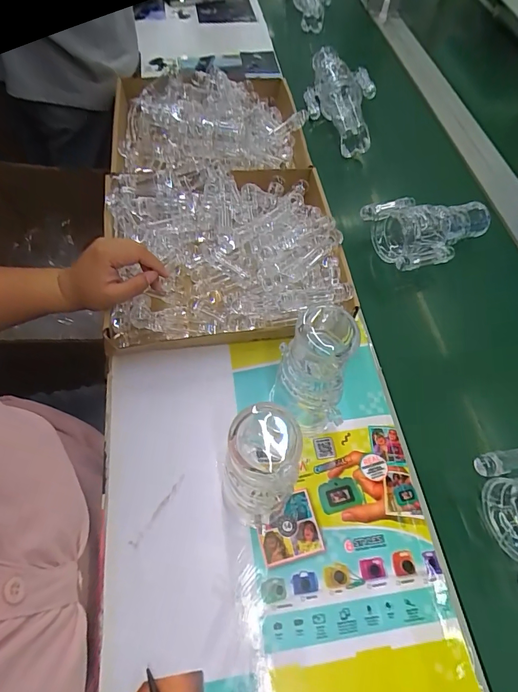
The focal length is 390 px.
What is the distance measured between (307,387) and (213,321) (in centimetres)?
16.7

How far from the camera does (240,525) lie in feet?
1.305

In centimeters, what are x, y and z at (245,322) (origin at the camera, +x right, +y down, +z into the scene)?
(-1.6, -2.8, 47.1)

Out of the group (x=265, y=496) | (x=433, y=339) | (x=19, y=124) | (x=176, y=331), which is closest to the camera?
(x=265, y=496)

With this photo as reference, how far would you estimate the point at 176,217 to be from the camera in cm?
53.7

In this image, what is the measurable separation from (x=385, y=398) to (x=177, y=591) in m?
0.310

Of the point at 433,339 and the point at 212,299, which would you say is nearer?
the point at 212,299

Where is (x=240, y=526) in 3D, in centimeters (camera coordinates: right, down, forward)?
(-1.9, 18.2, 39.8)

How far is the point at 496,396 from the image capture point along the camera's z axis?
65.9 cm

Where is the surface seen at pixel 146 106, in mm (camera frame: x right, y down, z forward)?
(-177, -375, 618)

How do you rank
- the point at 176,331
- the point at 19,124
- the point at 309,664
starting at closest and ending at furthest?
the point at 309,664, the point at 176,331, the point at 19,124

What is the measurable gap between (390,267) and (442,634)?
455mm

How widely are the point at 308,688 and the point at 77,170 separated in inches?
35.70

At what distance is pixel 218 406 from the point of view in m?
0.454

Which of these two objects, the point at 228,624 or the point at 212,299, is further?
the point at 212,299

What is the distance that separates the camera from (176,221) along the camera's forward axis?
0.538 m

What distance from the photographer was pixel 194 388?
0.465m

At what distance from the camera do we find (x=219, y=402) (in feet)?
1.501

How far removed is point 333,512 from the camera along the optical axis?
0.412 metres

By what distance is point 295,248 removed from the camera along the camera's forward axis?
1.669 feet

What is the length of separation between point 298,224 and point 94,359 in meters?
0.367

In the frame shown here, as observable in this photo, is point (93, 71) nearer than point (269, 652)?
No

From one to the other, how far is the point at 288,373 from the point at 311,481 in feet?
0.454
